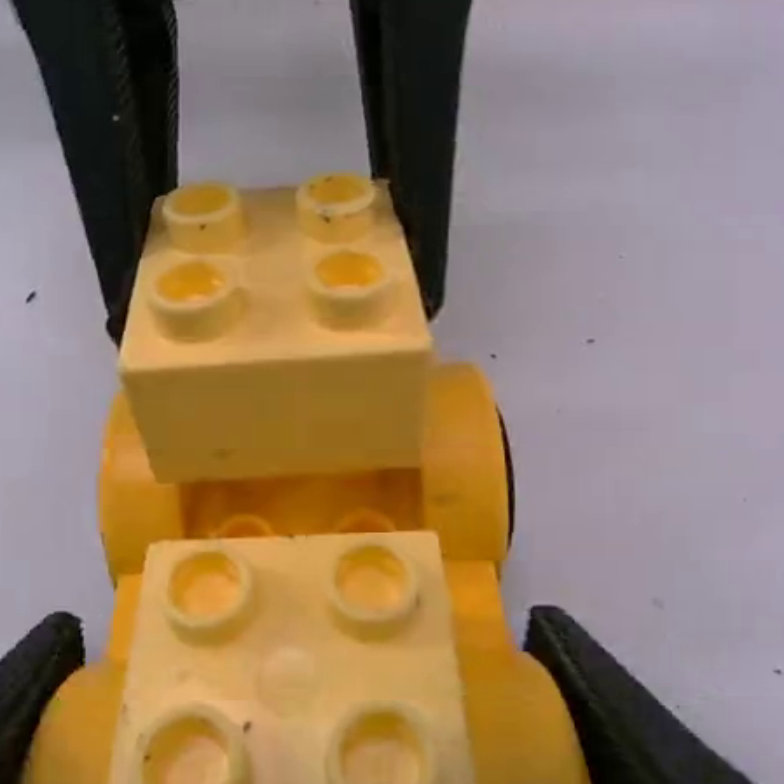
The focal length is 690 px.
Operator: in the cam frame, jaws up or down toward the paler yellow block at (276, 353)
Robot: Up, toward the paler yellow block at (276, 353).
